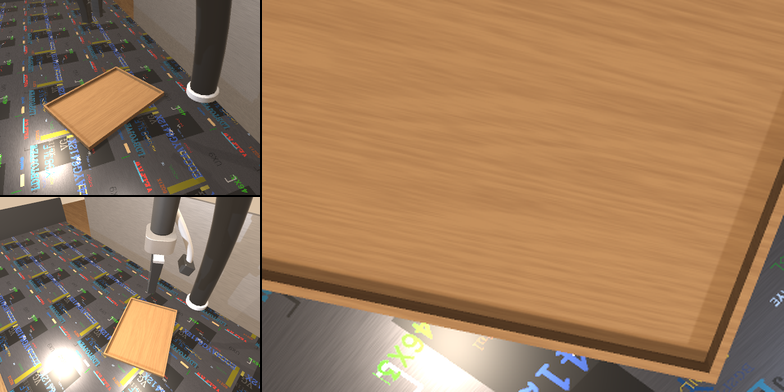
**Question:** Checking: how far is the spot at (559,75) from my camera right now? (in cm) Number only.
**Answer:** 30.1

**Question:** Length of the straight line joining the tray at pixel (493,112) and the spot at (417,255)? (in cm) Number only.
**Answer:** 7.3

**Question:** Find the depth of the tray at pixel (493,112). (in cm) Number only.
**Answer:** 30.5

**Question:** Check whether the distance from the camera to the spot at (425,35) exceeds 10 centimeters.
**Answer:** Yes.

